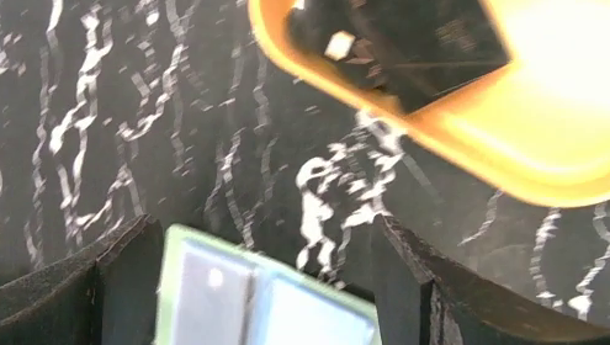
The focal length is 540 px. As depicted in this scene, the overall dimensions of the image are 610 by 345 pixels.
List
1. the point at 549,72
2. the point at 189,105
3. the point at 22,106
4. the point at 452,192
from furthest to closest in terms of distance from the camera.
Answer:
1. the point at 22,106
2. the point at 189,105
3. the point at 452,192
4. the point at 549,72

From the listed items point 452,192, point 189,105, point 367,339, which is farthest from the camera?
point 189,105

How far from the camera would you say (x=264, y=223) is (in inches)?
12.87

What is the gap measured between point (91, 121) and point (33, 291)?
0.317 m

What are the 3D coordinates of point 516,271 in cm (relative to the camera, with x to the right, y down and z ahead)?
(10.4, 4.9, 26.5)

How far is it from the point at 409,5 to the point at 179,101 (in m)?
0.167

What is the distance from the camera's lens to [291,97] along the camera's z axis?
30.6 centimetres

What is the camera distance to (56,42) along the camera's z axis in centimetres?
38.6

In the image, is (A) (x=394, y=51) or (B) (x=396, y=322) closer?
(B) (x=396, y=322)

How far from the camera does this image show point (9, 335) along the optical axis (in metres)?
0.068

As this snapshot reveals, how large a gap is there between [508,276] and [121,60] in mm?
276

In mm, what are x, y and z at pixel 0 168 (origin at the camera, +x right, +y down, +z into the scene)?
(-255, -4, 437)

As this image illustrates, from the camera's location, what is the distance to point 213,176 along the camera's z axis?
33.9 cm

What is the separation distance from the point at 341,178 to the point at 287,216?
0.043 m

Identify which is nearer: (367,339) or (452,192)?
(452,192)

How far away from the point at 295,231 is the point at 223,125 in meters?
0.079

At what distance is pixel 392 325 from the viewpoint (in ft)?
0.399

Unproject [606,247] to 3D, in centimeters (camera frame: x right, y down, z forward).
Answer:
(13.7, 3.4, 24.6)

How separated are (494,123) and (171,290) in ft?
0.758

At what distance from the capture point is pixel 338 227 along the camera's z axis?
0.305m

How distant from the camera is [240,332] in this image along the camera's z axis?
332 millimetres

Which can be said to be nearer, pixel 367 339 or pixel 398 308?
pixel 398 308

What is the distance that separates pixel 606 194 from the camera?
0.210 m
